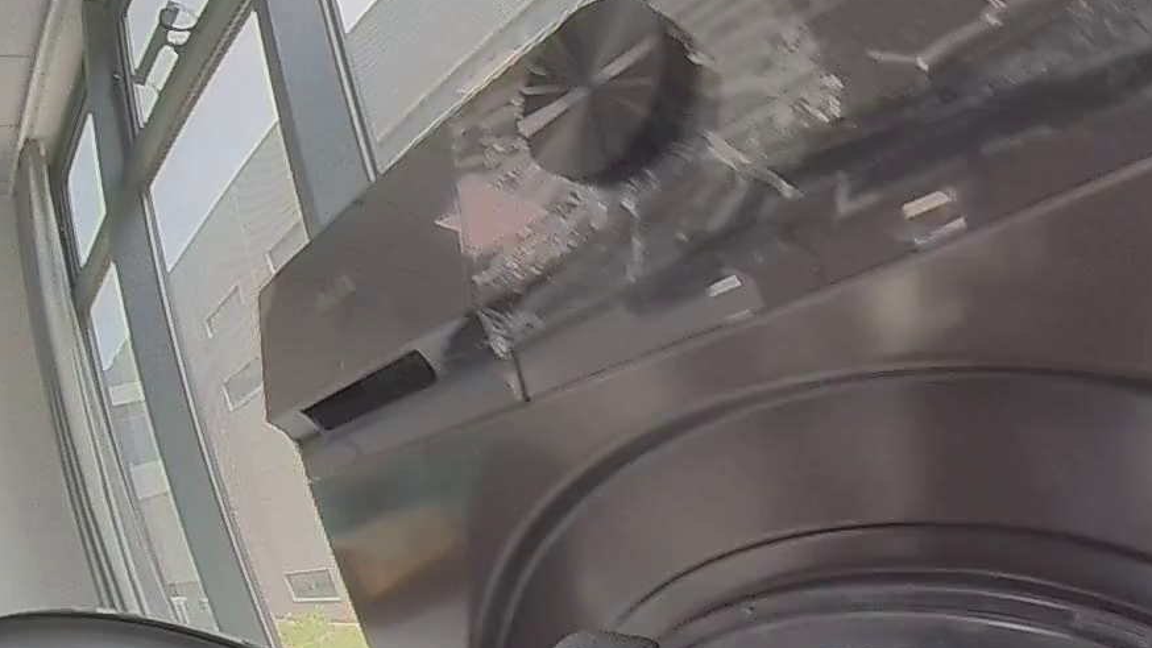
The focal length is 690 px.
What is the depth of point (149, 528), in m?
2.694
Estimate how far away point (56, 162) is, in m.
3.071
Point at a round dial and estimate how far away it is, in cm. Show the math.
Location: (609, 88)
Edge pixels: (534, 160), (682, 27)
Size in the image = √((682 - 534)² + (160 - 27)²) = 199 px
Physical size ≈ 6.1 cm
Distance = focal length × physical size / size in the image = 690 × 6.1 / 199 = 21.2 cm
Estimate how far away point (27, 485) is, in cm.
269.5
